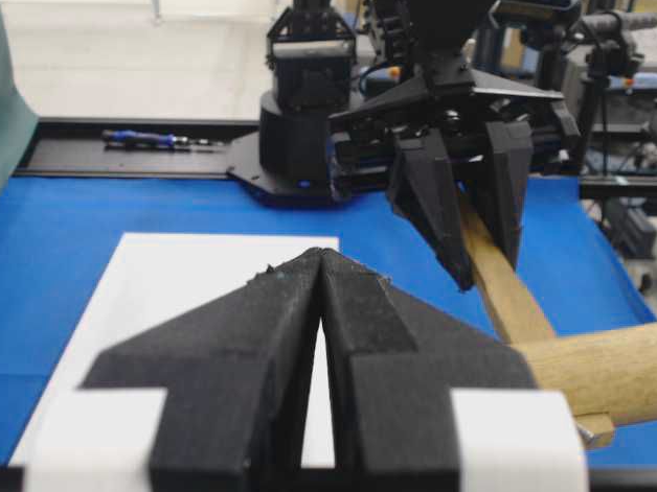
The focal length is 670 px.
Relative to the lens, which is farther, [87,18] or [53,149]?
[87,18]

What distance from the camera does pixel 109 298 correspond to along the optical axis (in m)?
0.123

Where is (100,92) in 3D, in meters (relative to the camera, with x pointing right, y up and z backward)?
(-0.977, 0.661, -2.839)

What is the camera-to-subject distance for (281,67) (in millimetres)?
705

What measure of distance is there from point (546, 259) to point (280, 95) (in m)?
0.332

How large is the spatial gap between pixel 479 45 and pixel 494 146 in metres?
1.681

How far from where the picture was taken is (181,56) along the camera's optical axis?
3.289 meters

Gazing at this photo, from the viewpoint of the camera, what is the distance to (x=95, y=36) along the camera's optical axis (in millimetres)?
3526

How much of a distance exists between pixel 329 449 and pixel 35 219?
439 millimetres

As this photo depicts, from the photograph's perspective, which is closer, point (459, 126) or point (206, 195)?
point (459, 126)

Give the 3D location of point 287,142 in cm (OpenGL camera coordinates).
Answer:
(-4.7, 11.7, -75.4)

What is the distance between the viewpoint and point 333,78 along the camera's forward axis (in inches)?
28.35

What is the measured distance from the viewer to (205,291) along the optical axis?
61.7 cm

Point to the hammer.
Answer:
(593,372)

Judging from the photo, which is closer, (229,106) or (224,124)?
(224,124)

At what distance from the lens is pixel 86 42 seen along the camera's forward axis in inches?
135.14

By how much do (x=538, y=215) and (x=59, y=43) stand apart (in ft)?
10.691

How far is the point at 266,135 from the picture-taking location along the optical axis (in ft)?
2.528
